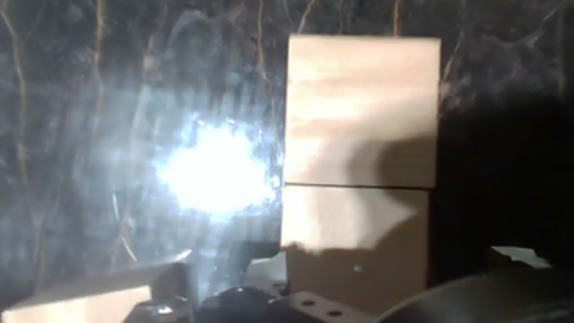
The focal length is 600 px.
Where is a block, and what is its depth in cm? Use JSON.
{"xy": [365, 79], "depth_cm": 24.0}
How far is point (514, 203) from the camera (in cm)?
29.5
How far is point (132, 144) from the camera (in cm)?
29.7
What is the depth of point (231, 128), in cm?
29.7
